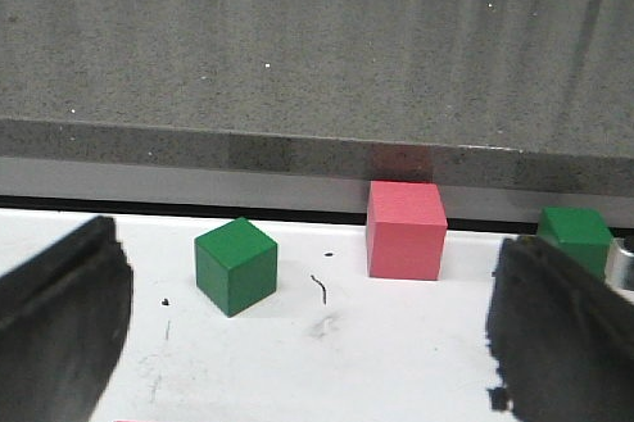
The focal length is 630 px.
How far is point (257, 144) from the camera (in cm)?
56.9
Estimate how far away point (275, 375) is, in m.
0.45
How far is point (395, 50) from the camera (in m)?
0.76
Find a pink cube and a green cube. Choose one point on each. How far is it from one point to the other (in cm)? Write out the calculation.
Pink cube: at (406, 212), depth ≈ 53.2 cm
Green cube: at (235, 255), depth ≈ 48.7 cm
Difference in the image plane ≈ 14.1 cm
Depth difference = 53.2 - 48.7 = 4.5 cm
Straight-line distance = √(difference in the image plane² + depth difference²) = √(14.1² + 4.5²) = 14.8 cm
